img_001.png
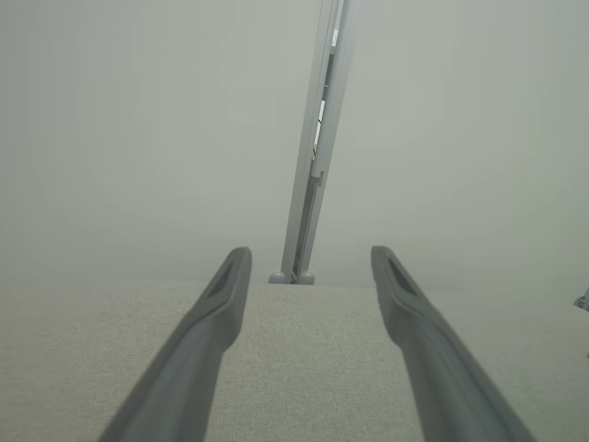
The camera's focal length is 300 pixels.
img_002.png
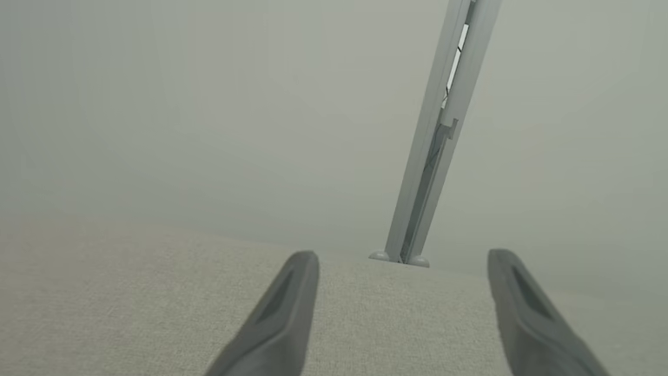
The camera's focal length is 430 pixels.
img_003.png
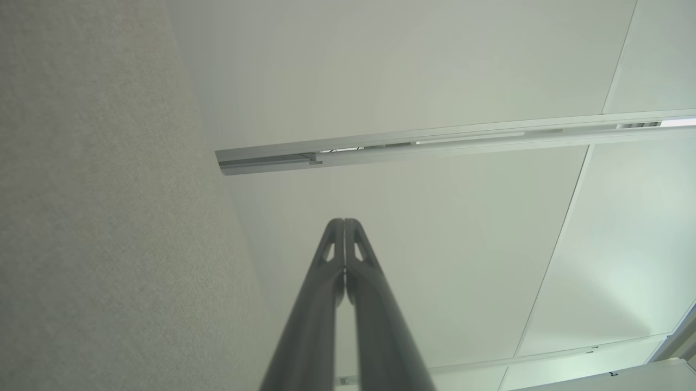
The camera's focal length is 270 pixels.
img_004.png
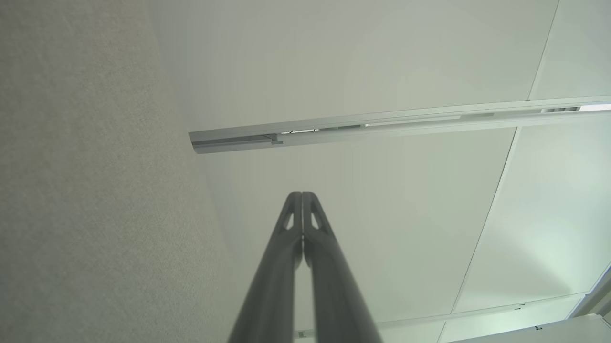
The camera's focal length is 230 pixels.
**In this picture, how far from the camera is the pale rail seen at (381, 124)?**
563 millimeters

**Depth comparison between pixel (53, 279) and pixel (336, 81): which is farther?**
pixel (336, 81)

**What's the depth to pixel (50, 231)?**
143 millimeters

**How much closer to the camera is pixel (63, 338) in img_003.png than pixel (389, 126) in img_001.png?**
498 millimeters

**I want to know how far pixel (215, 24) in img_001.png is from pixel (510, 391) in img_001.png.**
672 millimeters

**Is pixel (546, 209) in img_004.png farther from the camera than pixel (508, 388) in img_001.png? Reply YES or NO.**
YES

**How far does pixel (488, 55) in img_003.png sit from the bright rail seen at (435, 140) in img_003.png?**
175 millimeters

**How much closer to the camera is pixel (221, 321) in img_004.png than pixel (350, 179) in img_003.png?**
202 millimeters

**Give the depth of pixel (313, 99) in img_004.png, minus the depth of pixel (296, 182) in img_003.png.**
-92 millimeters

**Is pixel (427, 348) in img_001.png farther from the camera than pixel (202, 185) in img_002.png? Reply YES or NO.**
NO

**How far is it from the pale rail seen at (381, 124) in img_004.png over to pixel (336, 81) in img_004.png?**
155 millimeters

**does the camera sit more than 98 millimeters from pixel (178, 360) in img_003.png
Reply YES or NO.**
YES

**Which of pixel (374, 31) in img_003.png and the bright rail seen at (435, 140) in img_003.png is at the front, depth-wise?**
pixel (374, 31) in img_003.png

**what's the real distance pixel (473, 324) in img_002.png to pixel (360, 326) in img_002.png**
106 millimeters

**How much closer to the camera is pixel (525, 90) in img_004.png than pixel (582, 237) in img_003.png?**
166 millimeters

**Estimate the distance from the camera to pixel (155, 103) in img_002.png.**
682 millimeters

